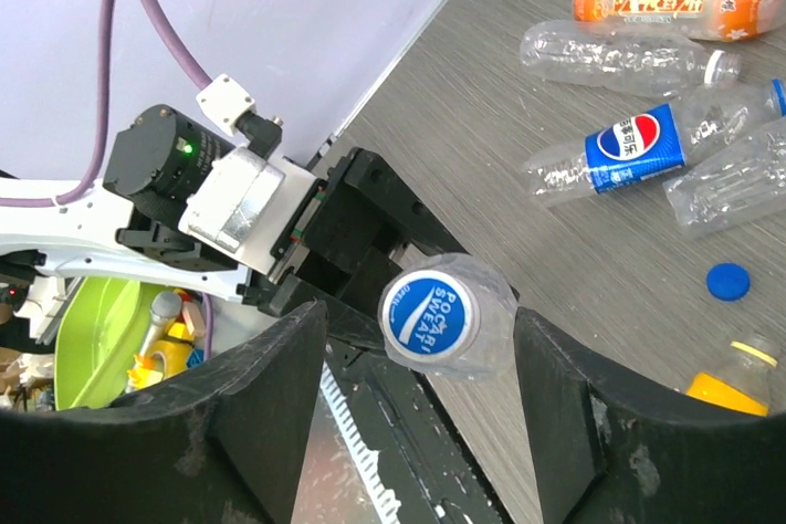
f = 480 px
Question: From the camera's view, to catch the blue cap at (729,278) before it topples sideways into the blue-and-white bottle cap at (429,316), put the support on its left or right side?
Options: left | right
Answer: left

Question: To crop away whatever lies beyond the yellow bottle at (732,386), on the side opposite the blue-and-white bottle cap at (429,316), which edge of the image would you trim, left or right?
Options: left | right
Answer: right

Question: Would the test x > width / 2 evaluate to true for the yellow bottle at (732,386)?
Options: yes | no
Answer: yes

Question: If the blue cap at (729,278) gets picked up only if it is not farther from the camera than the blue-and-white bottle cap at (429,316), does the blue cap at (729,278) get picked up?
Options: no | yes
Answer: no

Question: Treated as a south-up map, would the yellow bottle at (732,386) lie to the south of the blue cap at (729,278)?
Options: yes | no
Answer: no

Question: Splitting the image down the middle, would the left piece hold less or more of the blue cap at (729,278) than the right piece?
Options: less | more
Answer: less

